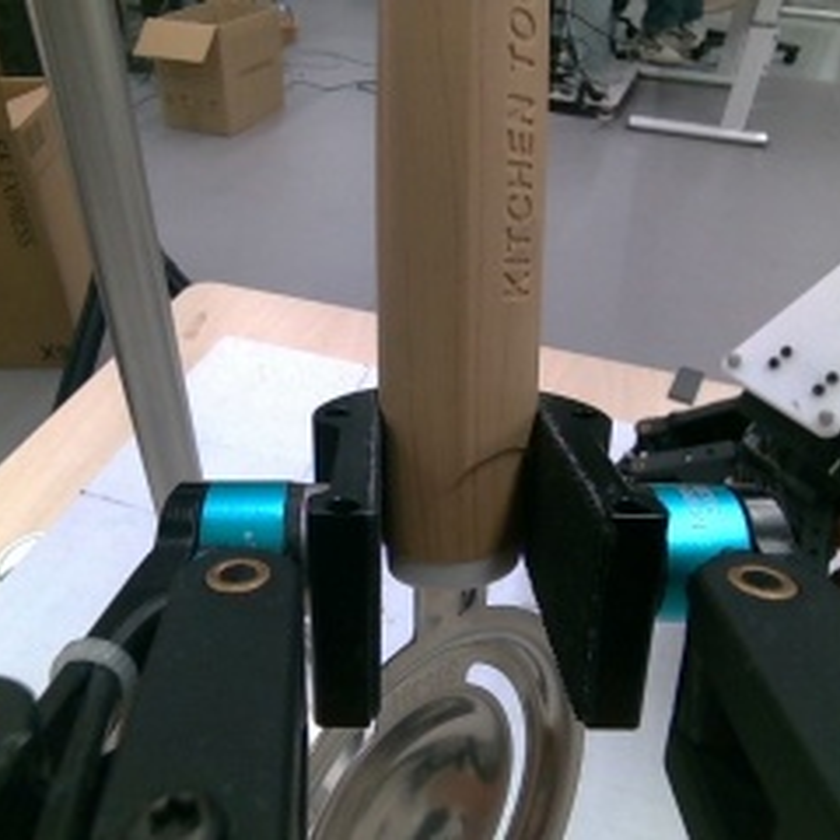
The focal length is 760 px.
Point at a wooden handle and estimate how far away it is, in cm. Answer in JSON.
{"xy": [460, 85], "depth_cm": 8.8}
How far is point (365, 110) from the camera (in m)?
2.872
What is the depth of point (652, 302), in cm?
188.3
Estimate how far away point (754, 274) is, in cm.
201.5
